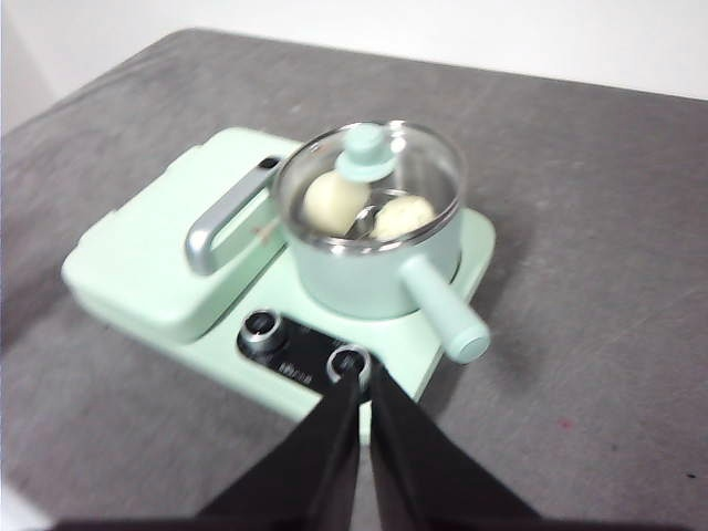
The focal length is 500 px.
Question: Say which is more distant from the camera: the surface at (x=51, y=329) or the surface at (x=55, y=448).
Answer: surface at (x=51, y=329)

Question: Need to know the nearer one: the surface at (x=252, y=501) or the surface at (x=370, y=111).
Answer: surface at (x=252, y=501)

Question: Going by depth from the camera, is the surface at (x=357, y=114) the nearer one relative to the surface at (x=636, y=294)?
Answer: No.

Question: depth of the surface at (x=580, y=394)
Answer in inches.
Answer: 16.4

